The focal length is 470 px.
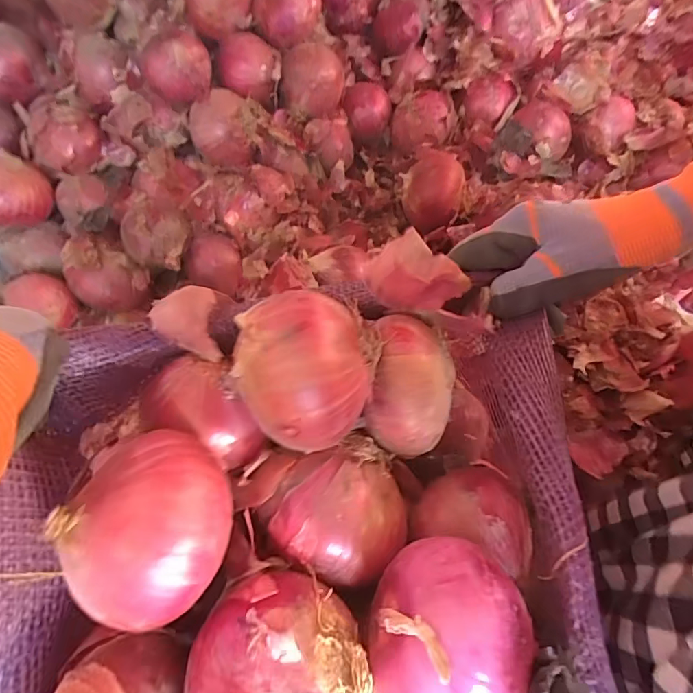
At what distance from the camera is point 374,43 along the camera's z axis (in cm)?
60.4

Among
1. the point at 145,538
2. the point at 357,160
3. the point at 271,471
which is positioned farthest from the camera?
the point at 357,160

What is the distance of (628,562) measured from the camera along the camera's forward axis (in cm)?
24.3

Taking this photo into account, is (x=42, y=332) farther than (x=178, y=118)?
No

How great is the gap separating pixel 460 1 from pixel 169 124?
15.94 inches

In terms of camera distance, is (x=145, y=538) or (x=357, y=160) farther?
(x=357, y=160)

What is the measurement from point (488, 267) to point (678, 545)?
0.168 m

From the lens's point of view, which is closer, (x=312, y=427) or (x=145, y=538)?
(x=145, y=538)

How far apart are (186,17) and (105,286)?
0.295 m

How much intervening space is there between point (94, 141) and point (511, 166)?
0.484 metres

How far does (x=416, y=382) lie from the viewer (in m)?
0.239

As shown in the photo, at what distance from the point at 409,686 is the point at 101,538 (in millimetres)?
127

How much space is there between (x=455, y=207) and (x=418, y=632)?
1.554 feet

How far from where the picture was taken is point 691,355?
1.648 ft

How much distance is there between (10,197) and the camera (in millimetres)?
470

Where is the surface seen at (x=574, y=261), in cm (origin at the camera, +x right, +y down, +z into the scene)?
(12.5, -4.7, 25.4)

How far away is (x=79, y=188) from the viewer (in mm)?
498

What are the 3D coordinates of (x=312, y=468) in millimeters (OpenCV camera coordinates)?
(-17, 61, 234)

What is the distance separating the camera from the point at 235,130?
0.510 m

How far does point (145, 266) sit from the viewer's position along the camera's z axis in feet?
1.675

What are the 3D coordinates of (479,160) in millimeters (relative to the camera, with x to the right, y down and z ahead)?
(168, -236, 590)

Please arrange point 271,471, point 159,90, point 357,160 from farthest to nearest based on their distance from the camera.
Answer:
point 357,160, point 159,90, point 271,471

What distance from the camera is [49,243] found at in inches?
20.89
